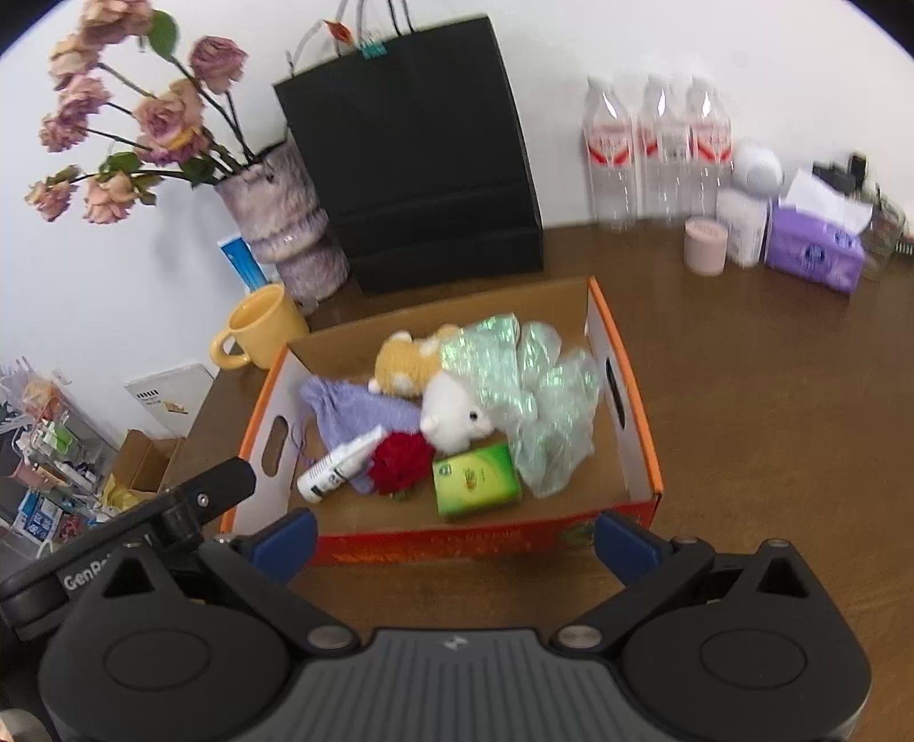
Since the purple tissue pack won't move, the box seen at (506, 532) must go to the right in the image to meet it.
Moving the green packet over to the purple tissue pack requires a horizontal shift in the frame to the right.
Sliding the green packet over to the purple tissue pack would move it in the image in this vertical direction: up.
